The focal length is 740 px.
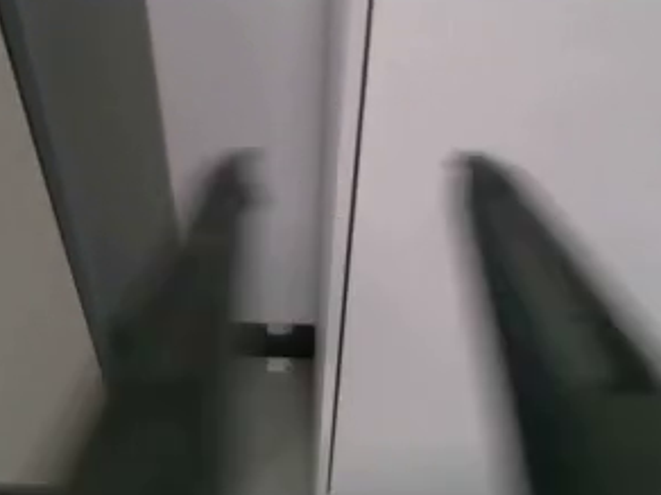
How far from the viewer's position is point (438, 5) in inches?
12.41

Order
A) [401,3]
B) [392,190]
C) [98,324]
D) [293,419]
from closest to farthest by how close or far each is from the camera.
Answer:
[401,3]
[392,190]
[98,324]
[293,419]

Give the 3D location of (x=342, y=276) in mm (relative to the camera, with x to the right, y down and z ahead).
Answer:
(7, 17, 456)

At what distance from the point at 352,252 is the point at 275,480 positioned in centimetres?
42.7

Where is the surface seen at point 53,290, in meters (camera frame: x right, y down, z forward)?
(-0.175, 0.027, 0.460)

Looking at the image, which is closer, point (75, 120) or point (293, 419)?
point (75, 120)

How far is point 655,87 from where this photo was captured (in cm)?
35.0

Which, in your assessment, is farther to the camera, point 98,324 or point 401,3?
point 98,324

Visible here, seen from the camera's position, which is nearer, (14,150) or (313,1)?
(14,150)

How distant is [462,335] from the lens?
0.497m

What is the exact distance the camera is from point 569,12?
12.62 inches

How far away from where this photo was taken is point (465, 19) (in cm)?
32.0

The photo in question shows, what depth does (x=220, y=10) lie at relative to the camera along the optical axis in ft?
1.819

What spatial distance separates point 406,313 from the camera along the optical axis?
47.4 cm

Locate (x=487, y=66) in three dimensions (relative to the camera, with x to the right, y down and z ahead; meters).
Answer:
(0.072, -0.084, 0.339)

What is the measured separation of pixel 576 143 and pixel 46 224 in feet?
0.960

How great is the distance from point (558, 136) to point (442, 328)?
16.5 centimetres

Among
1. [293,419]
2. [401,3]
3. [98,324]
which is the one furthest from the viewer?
[293,419]

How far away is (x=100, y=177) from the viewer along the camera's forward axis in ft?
1.518

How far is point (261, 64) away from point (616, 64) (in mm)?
319

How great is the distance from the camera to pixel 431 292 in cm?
45.9

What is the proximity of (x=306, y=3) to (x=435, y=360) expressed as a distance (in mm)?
280

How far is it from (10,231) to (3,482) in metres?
0.330
